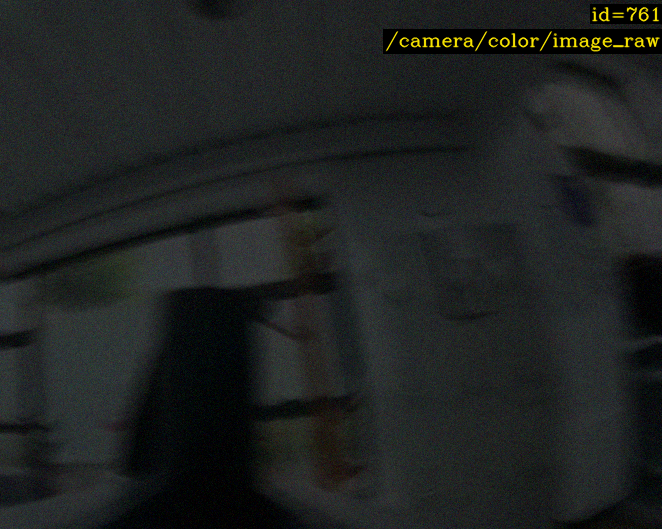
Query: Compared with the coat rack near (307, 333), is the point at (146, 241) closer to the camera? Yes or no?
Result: no
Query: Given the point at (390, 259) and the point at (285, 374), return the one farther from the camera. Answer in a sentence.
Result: Comparing the point at (390, 259) with the point at (285, 374), the object at greater depth is the point at (285, 374).
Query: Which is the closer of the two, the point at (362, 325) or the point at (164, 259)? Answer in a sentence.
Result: Looking at the point at (362, 325) and the point at (164, 259), the camera sits closer to the point at (362, 325).
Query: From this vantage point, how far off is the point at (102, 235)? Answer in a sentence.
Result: From the viewpoint of this photo, the point at (102, 235) is 2.0 m away.
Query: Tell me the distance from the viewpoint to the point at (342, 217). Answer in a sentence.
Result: The estimated depth of the point at (342, 217) from the camera is 2.1 m.
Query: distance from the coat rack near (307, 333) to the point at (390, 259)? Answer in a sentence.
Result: The Euclidean distance from the coat rack near (307, 333) to the point at (390, 259) measures 1.0 m.
